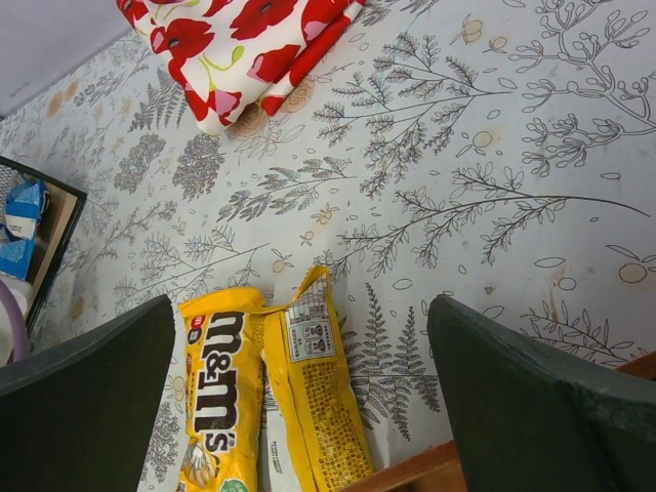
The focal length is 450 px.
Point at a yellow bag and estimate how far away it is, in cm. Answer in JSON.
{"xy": [223, 332], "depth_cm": 26.0}
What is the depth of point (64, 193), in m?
0.443
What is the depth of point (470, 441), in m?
0.111
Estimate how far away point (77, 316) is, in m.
0.399
